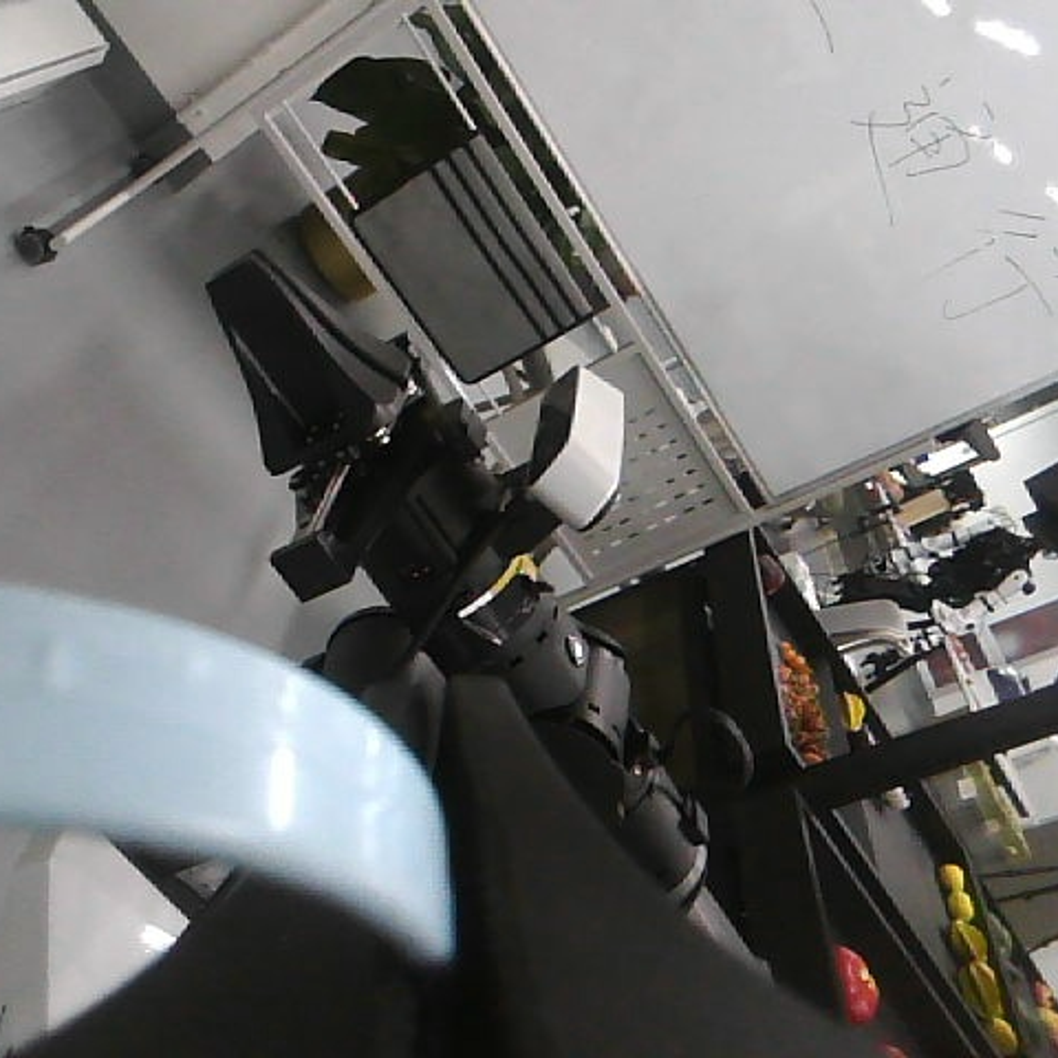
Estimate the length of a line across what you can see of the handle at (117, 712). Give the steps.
Real size: about 1.3 cm
Endpoints: (90, 833), (140, 611)
Apparent size = sqrt((140 - 90)^2 + (833 - 611)^2) = 228 px
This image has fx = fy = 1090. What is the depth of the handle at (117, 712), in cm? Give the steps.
Distance = focal length * real size / apparent size = 1090 * 1.3 / 228 = 6.2 cm
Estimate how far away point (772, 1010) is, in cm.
6.3
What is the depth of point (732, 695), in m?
1.851
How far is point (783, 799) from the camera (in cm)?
159.3
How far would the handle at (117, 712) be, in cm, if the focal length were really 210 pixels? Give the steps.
Distance = focal length * real size / apparent size = 210 * 1.3 / 228 = 1.2 cm
